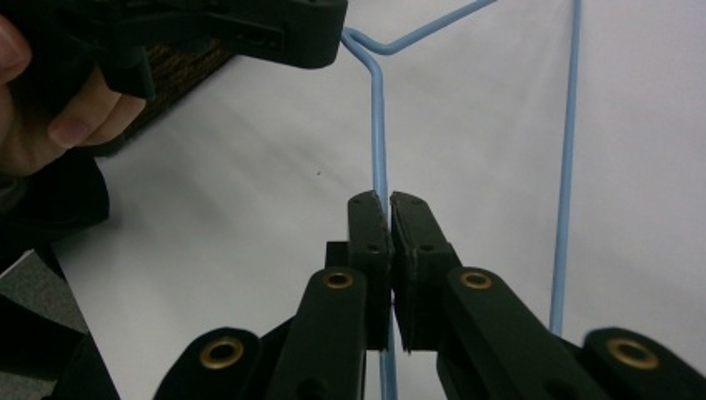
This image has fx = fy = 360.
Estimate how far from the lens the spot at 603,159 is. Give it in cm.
19.4 centimeters.

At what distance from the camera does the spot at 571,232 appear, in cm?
18.1 centimeters.

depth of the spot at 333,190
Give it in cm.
22.3 centimeters.

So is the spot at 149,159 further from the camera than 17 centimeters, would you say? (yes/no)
Yes.

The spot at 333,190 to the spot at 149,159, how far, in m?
0.153 meters.

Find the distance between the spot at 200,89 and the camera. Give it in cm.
29.6 centimeters.

